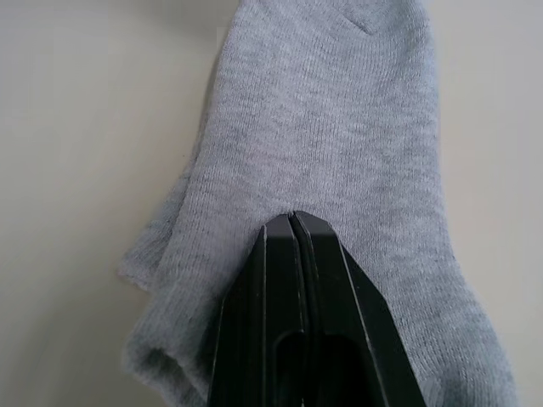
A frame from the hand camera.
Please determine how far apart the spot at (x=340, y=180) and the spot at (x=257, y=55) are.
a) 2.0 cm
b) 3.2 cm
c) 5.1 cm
c
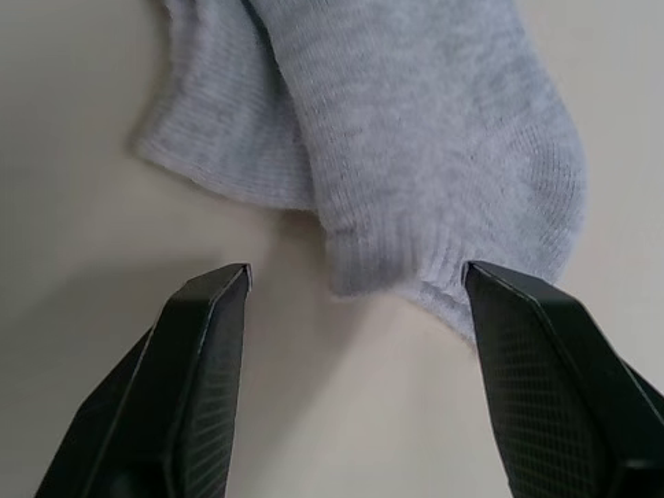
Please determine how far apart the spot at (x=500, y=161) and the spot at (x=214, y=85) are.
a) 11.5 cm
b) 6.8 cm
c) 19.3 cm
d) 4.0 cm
b
